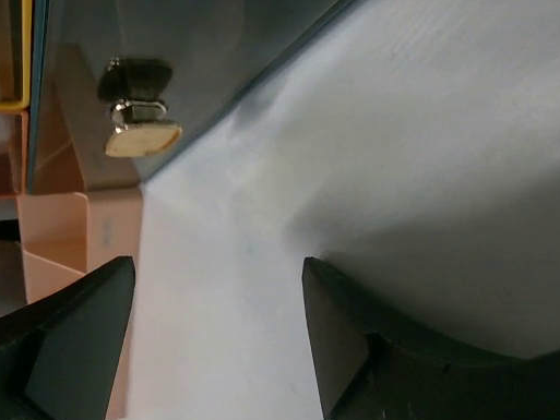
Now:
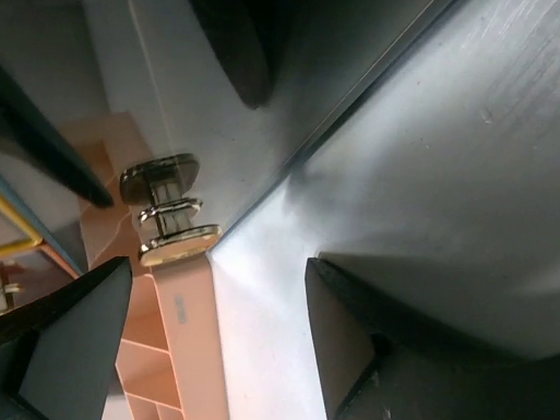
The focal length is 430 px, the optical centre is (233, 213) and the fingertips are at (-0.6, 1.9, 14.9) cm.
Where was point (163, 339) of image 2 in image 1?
[81, 262]
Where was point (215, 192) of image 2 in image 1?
[180, 103]
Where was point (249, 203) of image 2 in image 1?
[202, 126]
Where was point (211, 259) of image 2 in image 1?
[144, 190]
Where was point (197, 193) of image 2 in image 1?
[165, 98]
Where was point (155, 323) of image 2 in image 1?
[79, 242]
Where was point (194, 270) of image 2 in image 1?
[127, 198]
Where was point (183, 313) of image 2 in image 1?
[108, 238]
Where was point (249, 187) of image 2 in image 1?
[210, 105]
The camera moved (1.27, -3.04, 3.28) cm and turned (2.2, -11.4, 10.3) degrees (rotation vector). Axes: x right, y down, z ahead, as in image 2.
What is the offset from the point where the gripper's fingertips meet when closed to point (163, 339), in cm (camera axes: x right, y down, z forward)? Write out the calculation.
In image 1: (81, 262)
Lens distortion: small
Corrected for the turn = (81, 262) rotated by (-2.2, 11.4, -10.3) degrees = (183, 294)
Parallax in y = 294 - 339 = -45 px
Pixels from centre = 294 - 213 = 81 px
Depth = (focal length · move down - pixels from centre · move ahead) / parallax = (430 · (-3.04) - 81 · 3.28) / (-45) = (-1307.2 - 265.68) / (-45) = -1572.88 / (-45) = 35.0 cm
Right of the camera = (x - centre x) · depth / focal length = (163 - 233) · 35.0 / 430 = -5.7 cm
Down from the camera = (y - centre y) · depth / focal length = (339 - 213) · 35.0 / 430 = 10.3 cm
Offset = (right, down, depth) - fingertips = (-5.7, 10.3, 35.0) - (-0.6, 1.9, 14.9) = (-5.1, 8.4, 20.1) cm
Between the fingers? no
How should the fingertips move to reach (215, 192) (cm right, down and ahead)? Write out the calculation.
In image 1: (180, 103)
Lens distortion: small
Corrected for the turn = (180, 103) rotated by (-2.2, 11.4, -10.3) degrees = (248, 125)
Parallax in y = 125 - 192 = -67 px
Pixels from centre = 125 - 213 = -88 px
Depth = (focal length · move down - pixels from centre · move ahead) / parallax = (430 · (-3.04) - (-88) · 3.28) / (-67) = (-1307.2 - (-288.64)) / (-67) = -1018.56 / (-67) = 15.2 cm
Right of the camera = (x - centre x) · depth / focal length = (215 - 233) · 15.2 / 430 = -0.6 cm
Down from the camera = (y - centre y) · depth / focal length = (192 - 213) · 15.2 / 430 = -0.7 cm
Offset = (right, down, depth) - fingertips = (-0.6, -0.7, 15.2) - (-0.6, 1.9, 14.9) = (0.0, -2.6, 0.3) cm
Between the fingers? no
